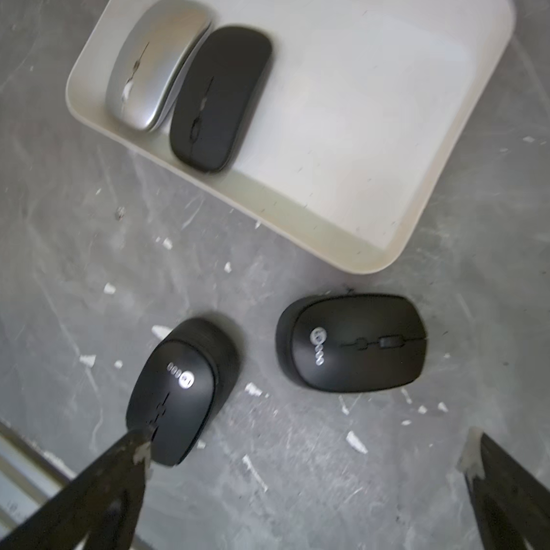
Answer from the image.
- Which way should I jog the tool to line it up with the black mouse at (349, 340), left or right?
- right
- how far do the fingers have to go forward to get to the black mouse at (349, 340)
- 10.2cm
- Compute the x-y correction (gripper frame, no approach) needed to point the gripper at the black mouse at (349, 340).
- right by 3.4cm, then down by 4.8cm
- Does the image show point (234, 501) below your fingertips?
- yes
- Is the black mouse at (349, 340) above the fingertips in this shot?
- yes
